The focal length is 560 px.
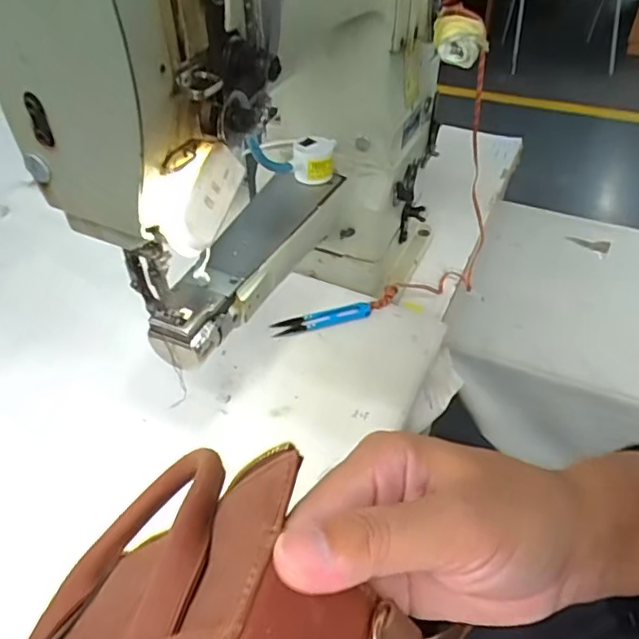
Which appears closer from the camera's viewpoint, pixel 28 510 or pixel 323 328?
pixel 28 510

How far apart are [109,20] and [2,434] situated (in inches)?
15.84

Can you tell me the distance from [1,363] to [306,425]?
297 millimetres

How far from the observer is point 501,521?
7.40 inches

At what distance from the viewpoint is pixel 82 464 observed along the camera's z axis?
483 mm

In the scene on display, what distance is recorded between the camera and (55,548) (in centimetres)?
44.5

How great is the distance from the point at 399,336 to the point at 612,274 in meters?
0.675

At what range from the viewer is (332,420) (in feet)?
1.634

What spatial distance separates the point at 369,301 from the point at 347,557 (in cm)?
42.4

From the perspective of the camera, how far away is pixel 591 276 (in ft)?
3.424

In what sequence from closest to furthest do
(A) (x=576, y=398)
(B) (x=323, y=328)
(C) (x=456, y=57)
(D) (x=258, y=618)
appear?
(D) (x=258, y=618) → (C) (x=456, y=57) → (B) (x=323, y=328) → (A) (x=576, y=398)

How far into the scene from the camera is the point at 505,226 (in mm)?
1076

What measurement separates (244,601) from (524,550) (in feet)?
0.310

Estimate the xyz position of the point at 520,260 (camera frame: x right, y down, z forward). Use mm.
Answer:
(377, -111, 1053)

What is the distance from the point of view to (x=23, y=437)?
1.617ft

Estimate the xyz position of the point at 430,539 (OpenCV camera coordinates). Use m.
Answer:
(0.036, 0.071, 0.182)

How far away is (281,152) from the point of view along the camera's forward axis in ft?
1.856

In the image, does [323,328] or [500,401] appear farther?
[500,401]

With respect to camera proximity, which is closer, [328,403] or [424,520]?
[424,520]

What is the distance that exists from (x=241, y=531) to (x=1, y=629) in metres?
0.324

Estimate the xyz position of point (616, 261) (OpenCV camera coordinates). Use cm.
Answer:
(55.0, -10.8, 103.8)

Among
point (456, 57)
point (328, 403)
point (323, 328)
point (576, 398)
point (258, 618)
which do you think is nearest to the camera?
point (258, 618)

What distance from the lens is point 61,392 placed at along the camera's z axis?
0.511 m
